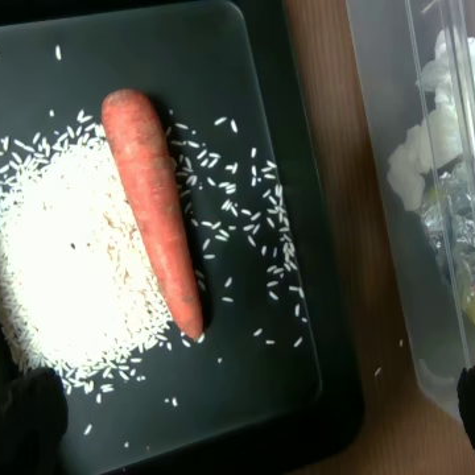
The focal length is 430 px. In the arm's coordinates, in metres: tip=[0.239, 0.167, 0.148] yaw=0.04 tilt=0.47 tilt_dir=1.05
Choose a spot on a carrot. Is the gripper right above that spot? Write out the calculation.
Carrot: pixel (131, 120)
Spot straight below the gripper: (189, 284)
Gap right in the picture ≈ -0.030 m
Gap up in the picture ≈ 0.084 m
Picture right, in the arm's axes = (cos(yaw), sin(yaw)) = (cos(0.04), sin(0.04)) = (0.999, 0.040)
Picture up, in the arm's axes = (-sin(yaw), cos(yaw)) = (-0.040, 0.999)
Move = gap right × picture right + gap up × picture up = -0.030 × (0.999, 0.040) + 0.084 × (-0.040, 0.999) = (-0.033, 0.083) m
Goal = tip + move = (0.239, 0.167) + (-0.033, 0.083) = (0.206, 0.250) m
Length of the move = √((-0.033)² + 0.083²) = 0.089 m
Lined up (within 0.02 m)? 0.089 ≥ 0.02, so no
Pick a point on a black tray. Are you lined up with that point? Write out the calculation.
Black tray: pixel (265, 414)
Spot straight below the gripper: (189, 284)
Gap right in the picture ≈ 0.050 m
Gap up in the picture ≈ -0.086 m
Picture right, in the arm's axes = (cos(yaw), sin(yaw)) = (cos(0.04), sin(0.04)) = (0.999, 0.040)
Picture up, in the arm's axes = (-sin(yaw), cos(yaw)) = (-0.040, 0.999)
Move = gap right × picture right + gap up × picture up = 0.050 × (0.999, 0.040) + (-0.086) × (-0.040, 0.999) = (0.053, -0.084) m
Goal = tip + move = (0.239, 0.167) + (0.053, -0.084) = (0.292, 0.083) m
Length of the move = √(0.053² + (-0.084)²) = 0.099 m
Lined up (within 0.02 m)? 0.099 ≥ 0.02, so no
